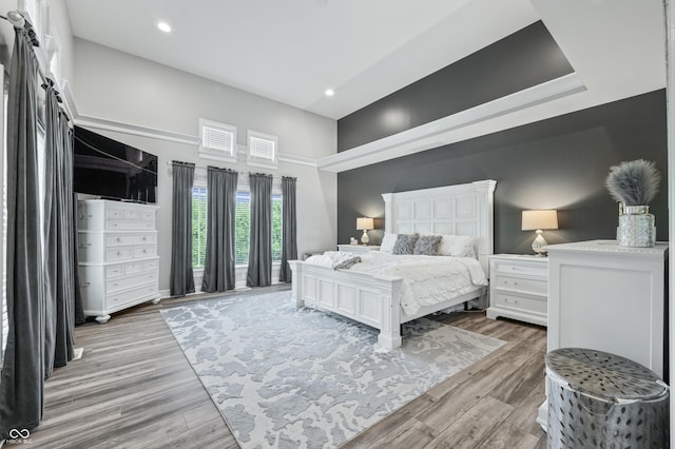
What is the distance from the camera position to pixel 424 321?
3621mm

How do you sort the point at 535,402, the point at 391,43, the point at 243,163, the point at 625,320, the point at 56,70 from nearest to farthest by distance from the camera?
1. the point at 625,320
2. the point at 535,402
3. the point at 56,70
4. the point at 391,43
5. the point at 243,163

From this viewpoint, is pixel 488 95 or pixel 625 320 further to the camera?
pixel 488 95

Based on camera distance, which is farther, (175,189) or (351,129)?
(351,129)

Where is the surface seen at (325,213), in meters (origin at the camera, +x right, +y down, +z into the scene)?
(-0.30, -0.27, 7.04)

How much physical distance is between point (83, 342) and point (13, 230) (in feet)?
6.42

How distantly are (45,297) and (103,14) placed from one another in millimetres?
3820

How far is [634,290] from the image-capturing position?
4.63 feet

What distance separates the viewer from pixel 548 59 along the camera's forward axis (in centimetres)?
377

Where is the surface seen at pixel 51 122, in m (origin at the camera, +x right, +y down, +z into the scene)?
(-2.40, -0.85, 2.39)

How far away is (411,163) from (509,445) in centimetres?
471

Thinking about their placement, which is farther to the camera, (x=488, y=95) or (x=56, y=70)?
(x=488, y=95)

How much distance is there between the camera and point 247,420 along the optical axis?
5.86ft

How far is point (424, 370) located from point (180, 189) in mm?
4661

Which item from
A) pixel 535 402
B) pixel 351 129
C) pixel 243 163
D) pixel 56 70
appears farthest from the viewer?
pixel 351 129

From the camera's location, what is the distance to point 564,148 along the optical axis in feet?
12.0

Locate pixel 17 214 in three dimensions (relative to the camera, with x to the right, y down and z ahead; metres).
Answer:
(-1.85, -0.06, 1.65)

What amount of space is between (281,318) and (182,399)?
1.74 m

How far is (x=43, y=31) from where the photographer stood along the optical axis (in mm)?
2701

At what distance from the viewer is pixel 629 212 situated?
1658mm

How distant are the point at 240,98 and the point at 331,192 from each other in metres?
2.88

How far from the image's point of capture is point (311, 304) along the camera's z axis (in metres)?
3.97

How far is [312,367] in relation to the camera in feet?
8.02
